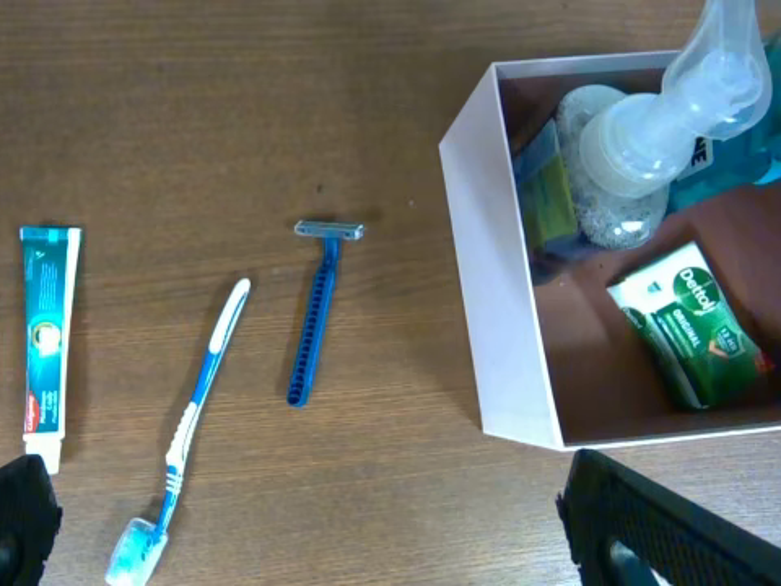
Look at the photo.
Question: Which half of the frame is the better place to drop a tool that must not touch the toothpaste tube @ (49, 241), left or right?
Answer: Right

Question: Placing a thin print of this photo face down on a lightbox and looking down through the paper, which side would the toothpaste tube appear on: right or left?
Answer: Right

